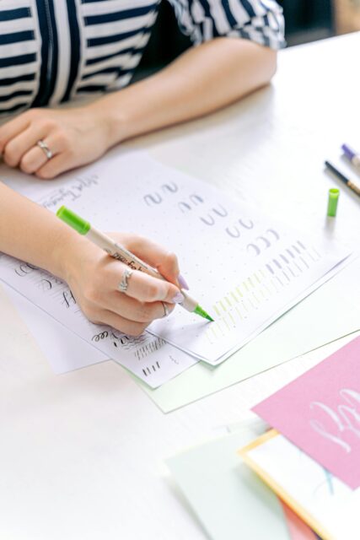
Of the green marker cap at (73, 220) and the green brush pen at (122, 255), name the bigger one. Tell me briefly.
=> The green brush pen wins.
Along the viewing direction, how far away is the green brush pen at (122, 255)? (in cm) Tell me briefly.
=> It's 84 centimetres away.
need width of the green marker cap at (73, 220)
(in cm) Tell me briefly.
=> It measures about 1 centimetre.
